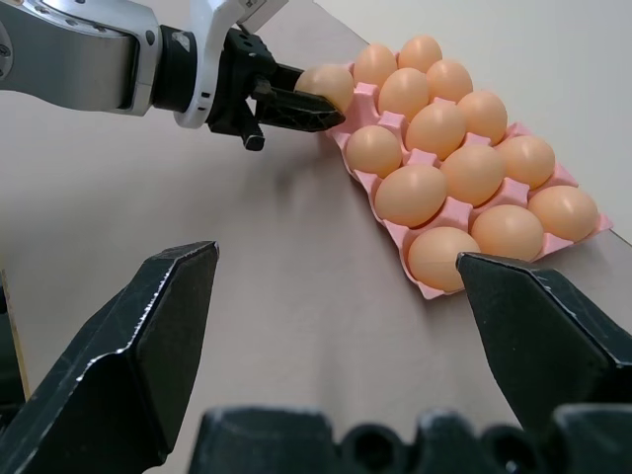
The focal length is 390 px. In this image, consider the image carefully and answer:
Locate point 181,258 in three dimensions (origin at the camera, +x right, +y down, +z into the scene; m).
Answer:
(-0.026, 0.004, 0.078)

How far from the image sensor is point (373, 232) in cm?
28.6

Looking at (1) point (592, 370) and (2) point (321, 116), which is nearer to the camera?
(1) point (592, 370)

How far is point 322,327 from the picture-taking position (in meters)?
0.242

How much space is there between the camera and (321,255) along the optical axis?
0.901ft

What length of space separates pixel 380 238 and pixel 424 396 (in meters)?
0.111

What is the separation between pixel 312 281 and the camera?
0.858 ft

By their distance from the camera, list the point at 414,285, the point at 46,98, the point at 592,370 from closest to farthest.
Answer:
the point at 592,370 → the point at 46,98 → the point at 414,285

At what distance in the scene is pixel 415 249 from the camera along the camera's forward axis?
9.26 inches

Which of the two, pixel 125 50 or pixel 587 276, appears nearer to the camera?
pixel 125 50

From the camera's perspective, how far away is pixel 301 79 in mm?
288

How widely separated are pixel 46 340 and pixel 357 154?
9.30 inches

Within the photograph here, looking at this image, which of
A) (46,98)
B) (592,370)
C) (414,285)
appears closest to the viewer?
(592,370)

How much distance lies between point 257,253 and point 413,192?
11.4 centimetres

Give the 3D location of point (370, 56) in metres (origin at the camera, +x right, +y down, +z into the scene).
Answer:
(0.051, -0.155, 0.331)

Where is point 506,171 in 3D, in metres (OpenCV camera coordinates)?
(0.130, -0.044, 0.257)

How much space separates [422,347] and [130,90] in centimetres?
23.0

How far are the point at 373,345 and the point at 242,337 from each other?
80 mm

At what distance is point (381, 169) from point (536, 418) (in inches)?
8.57

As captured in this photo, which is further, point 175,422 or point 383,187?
point 383,187

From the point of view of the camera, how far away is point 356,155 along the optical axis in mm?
275

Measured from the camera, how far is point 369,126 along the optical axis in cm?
27.9

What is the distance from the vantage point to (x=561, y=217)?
23.5 centimetres
